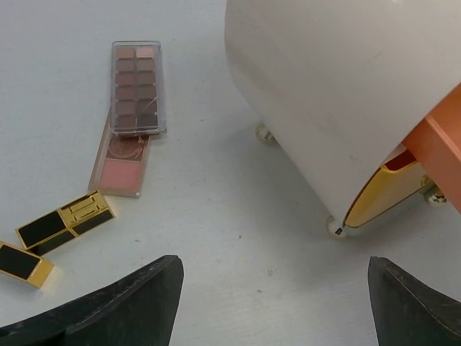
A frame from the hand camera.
[INFO] remaining stroke from the jaw tips to the gold-and-black bar at (x=87, y=212) (m): 0.141
[INFO] end effector lateral offset to the gold-and-black bar at (x=87, y=212) (m; positive means right): -0.173
